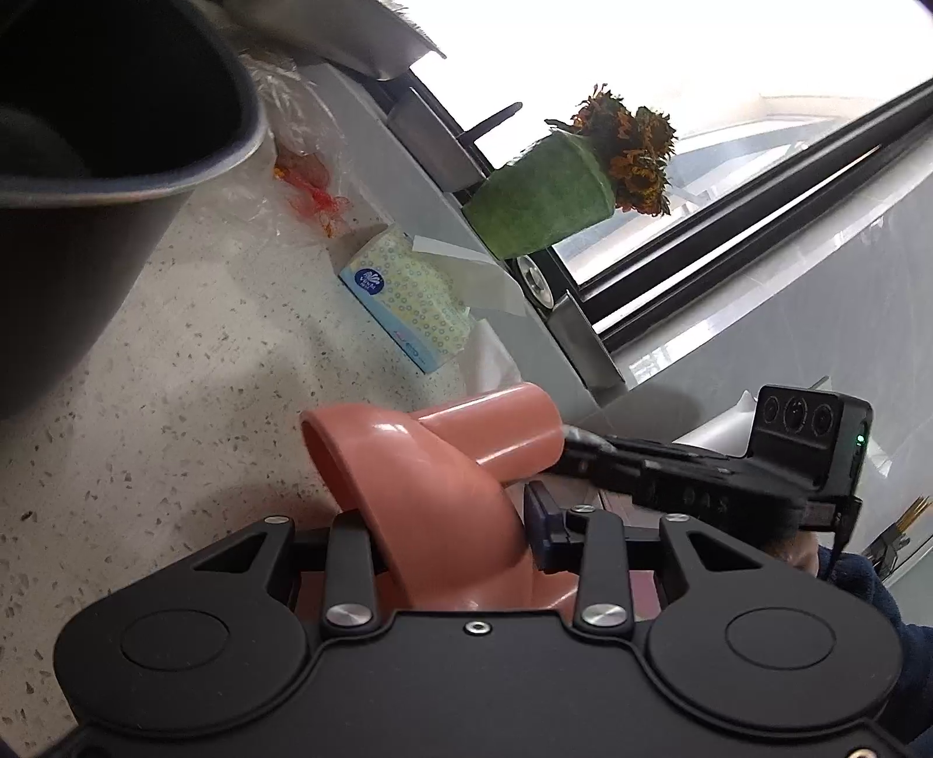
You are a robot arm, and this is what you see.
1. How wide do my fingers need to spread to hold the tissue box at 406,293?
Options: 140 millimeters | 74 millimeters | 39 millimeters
74 millimeters
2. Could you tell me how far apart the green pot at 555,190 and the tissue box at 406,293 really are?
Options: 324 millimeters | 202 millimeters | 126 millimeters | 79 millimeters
202 millimeters
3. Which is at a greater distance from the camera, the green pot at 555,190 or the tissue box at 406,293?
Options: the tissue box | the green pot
the green pot
